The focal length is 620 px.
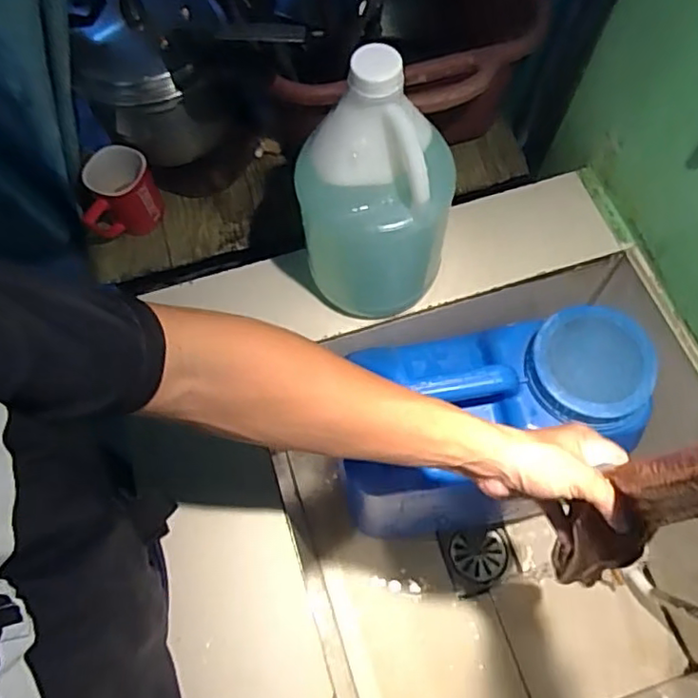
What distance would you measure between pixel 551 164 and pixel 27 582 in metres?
0.772

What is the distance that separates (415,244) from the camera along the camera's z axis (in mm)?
577

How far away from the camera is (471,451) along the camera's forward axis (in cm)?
44.5

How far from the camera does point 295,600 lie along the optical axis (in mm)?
606

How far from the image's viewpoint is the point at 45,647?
28.1cm

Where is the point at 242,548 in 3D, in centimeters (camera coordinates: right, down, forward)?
(-10.7, 20.0, 62.3)

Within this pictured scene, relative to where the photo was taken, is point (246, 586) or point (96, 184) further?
point (96, 184)

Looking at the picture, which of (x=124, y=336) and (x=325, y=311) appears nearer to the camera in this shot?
(x=124, y=336)

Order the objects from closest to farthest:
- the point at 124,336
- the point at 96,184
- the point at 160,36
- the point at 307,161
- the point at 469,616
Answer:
the point at 124,336 < the point at 307,161 < the point at 160,36 < the point at 96,184 < the point at 469,616

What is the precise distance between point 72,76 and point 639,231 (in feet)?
2.223

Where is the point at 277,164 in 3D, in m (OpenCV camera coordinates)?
(-0.106, -0.271, 0.912)

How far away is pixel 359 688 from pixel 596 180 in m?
0.749

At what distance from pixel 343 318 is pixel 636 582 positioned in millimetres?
563

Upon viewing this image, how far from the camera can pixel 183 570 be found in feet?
2.034

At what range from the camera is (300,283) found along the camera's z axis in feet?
2.402

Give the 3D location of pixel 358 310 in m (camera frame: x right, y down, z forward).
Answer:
(0.011, -0.043, 0.691)

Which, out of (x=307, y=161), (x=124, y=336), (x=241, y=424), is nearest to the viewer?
(x=124, y=336)

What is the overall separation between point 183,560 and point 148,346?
339 millimetres

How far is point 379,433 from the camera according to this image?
17.02 inches

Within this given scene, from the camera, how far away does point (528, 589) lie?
92.4 centimetres

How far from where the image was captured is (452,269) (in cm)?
71.5

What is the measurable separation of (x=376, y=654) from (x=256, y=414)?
0.623 m
